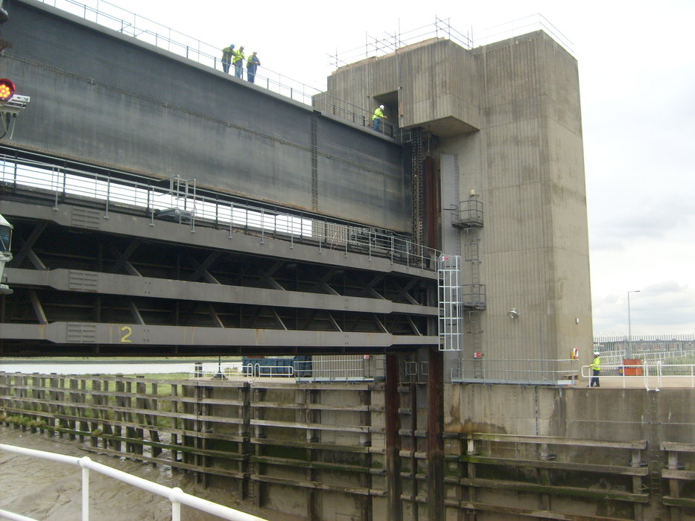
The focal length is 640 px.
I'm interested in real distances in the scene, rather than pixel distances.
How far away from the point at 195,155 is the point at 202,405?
1472 centimetres

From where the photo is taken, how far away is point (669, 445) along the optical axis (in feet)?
64.3

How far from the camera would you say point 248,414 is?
2897 cm

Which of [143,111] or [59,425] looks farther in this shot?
[59,425]

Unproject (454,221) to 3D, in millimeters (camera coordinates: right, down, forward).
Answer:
(4653, -1696, 27953)

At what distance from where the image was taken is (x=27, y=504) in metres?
27.5

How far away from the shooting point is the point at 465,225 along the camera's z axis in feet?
90.8

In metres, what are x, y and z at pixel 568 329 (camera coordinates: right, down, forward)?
(9.04, 2.82, 26.34)

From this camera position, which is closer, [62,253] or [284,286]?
[62,253]

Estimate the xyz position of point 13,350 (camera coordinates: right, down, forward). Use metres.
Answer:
(-7.59, 2.04, 14.65)

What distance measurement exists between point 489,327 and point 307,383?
26.8 ft

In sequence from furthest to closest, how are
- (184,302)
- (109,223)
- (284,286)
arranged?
(284,286) > (184,302) > (109,223)

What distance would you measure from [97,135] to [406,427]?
15474 millimetres

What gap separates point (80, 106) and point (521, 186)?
17.3 m

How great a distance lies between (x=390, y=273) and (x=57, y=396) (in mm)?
26613

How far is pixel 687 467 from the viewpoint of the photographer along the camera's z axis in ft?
63.4

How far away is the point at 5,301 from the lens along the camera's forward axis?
14383mm

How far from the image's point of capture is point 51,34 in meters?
16.7

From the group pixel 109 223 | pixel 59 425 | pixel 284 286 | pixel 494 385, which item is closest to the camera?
pixel 109 223

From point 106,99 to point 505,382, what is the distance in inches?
680

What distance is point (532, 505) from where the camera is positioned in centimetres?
2194

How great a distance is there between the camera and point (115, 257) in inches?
642
